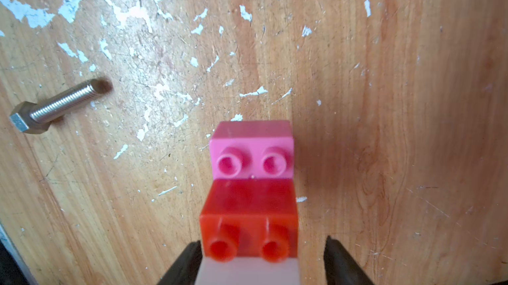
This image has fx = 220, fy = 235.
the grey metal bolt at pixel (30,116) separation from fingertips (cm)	20.0
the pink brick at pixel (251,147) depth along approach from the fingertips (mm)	9
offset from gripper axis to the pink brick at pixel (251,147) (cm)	left by 0.5, up by 4.4
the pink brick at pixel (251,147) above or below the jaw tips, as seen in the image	above
